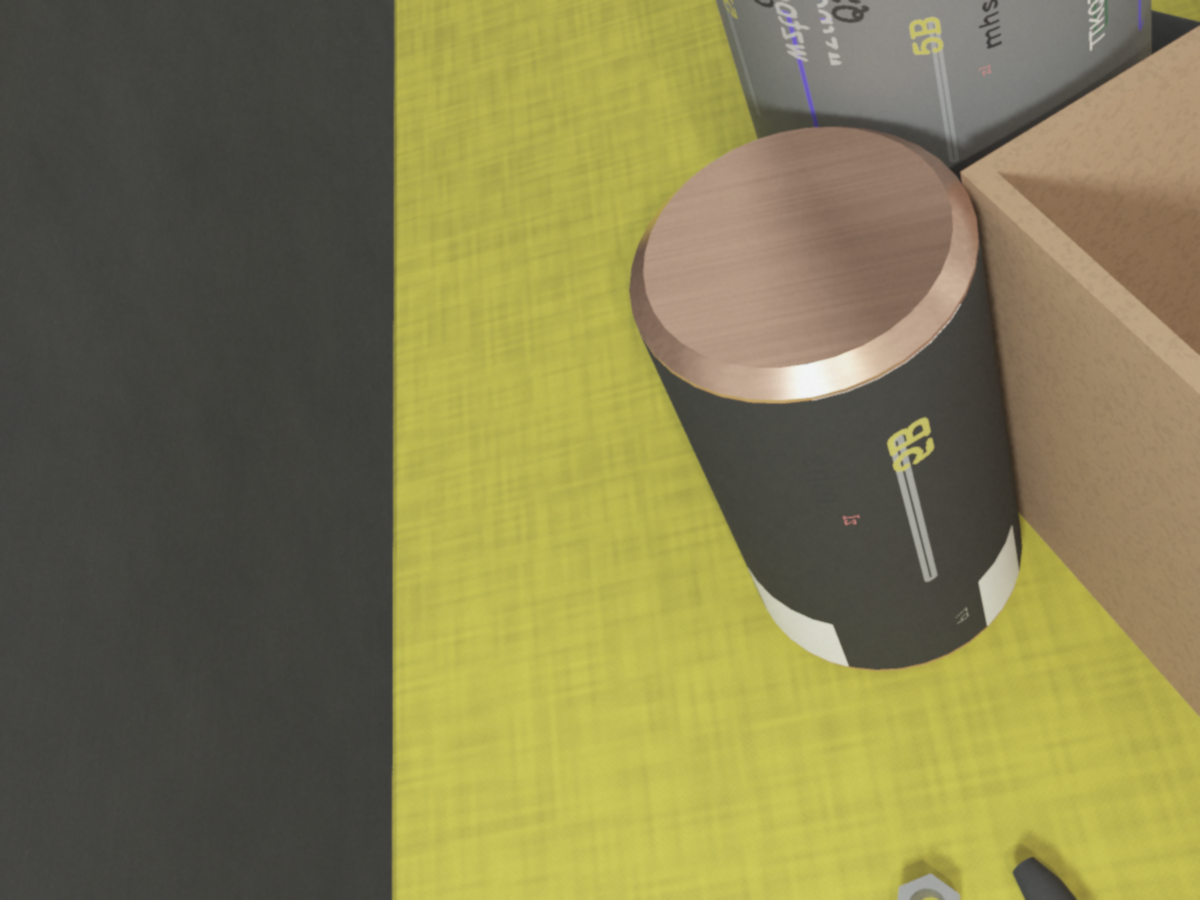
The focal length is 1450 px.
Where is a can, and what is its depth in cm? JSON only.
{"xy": [840, 387], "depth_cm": 25.2}
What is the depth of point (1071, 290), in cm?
25.2
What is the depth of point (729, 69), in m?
0.481
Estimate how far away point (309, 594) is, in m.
0.739
